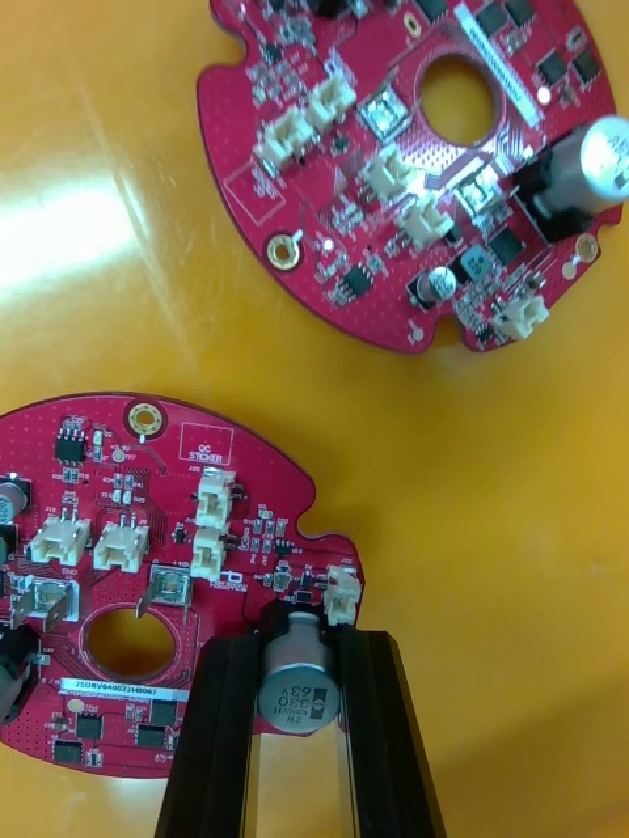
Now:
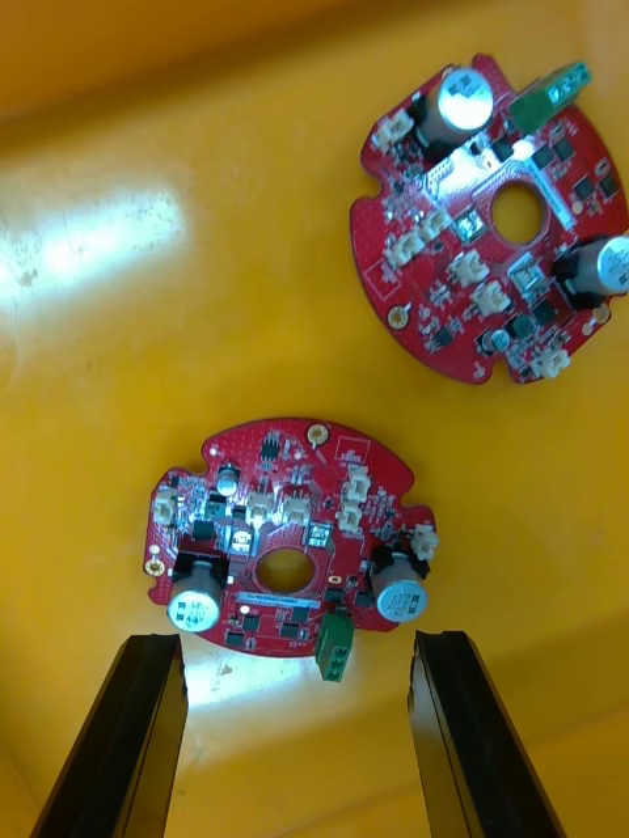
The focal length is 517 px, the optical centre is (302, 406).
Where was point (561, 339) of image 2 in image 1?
[533, 285]
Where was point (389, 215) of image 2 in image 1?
[261, 94]
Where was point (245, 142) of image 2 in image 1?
out of view
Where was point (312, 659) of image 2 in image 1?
hidden
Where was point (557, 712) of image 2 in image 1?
[560, 814]
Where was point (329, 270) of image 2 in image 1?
[187, 194]
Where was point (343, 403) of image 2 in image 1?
[223, 394]
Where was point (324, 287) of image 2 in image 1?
[180, 220]
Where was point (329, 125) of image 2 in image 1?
out of view
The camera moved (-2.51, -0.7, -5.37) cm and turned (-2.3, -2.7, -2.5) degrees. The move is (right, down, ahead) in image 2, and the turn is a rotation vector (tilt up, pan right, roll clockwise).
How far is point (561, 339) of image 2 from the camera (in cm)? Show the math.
Match in image 1: (533, 285)
Lens distortion: small
Without the rotation = (533, 285) rotated by (2.3, 2.7, 2.5) degrees = (571, 271)
Shift in y = 271 - 339 = -68 px
Pixels from centre = 271 - 406 = -135 px
Depth = (focal length × move down - pixels from centre × move ahead) / shift = (517 × (-0.7) - (-135) × (-5.37)) / (-68) = (-361.9 - 724.95) / (-68) = -1086.85 / (-68) = 16.0 cm
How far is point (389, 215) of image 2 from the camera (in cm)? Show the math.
Match in image 1: (261, 94)
Lens distortion: small
Without the rotation = (261, 94) rotated by (2.3, 2.7, 2.5) degrees = (299, 65)
Shift in y = 65 - 215 = -150 px
Pixels from centre = 65 - 406 = -341 px
Depth = (focal length × move down - pixels from centre × move ahead) / shift = (517 × (-0.7) - (-341) × (-5.37)) / (-150) = (-361.9 - 1831.17) / (-150) = -2193.07 / (-150) = 14.6 cm
